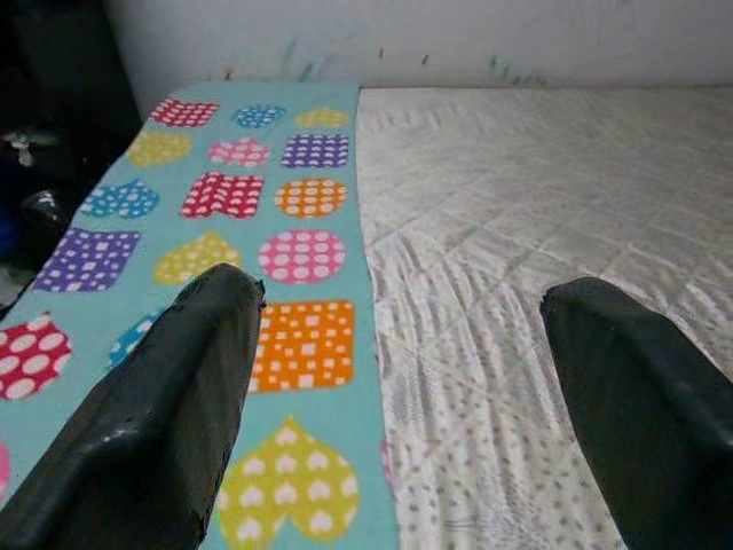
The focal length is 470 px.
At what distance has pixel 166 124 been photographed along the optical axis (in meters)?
1.026

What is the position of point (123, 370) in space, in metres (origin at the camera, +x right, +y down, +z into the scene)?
(-0.033, 0.013, 0.064)

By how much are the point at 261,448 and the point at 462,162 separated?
2.232 ft

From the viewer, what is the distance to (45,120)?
0.968 m

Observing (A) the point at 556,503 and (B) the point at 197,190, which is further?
(B) the point at 197,190

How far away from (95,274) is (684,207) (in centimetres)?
95.7

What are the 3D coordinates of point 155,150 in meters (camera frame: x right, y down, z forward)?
(-0.417, -0.246, 0.942)

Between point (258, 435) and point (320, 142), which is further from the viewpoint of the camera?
point (320, 142)

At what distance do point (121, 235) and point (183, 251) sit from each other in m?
0.116

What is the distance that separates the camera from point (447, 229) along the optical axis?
2.515 ft

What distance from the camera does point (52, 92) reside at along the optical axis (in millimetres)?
941

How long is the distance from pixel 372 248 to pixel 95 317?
1.281ft

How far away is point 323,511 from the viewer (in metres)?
0.427

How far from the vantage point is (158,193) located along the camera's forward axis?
32.89 inches

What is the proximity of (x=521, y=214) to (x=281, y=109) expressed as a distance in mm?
627

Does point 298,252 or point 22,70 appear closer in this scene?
point 298,252

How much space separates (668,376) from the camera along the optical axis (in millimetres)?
65

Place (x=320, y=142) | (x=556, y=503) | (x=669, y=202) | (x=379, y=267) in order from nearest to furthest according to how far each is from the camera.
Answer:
(x=556, y=503) → (x=379, y=267) → (x=669, y=202) → (x=320, y=142)

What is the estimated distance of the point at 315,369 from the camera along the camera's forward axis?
550mm

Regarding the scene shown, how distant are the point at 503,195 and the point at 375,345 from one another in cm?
42.2

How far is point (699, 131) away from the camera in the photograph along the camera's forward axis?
3.501 ft

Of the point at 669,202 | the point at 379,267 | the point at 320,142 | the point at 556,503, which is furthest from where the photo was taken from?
the point at 320,142

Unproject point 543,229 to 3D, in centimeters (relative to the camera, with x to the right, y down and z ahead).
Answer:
(29.0, -7.2, 76.6)
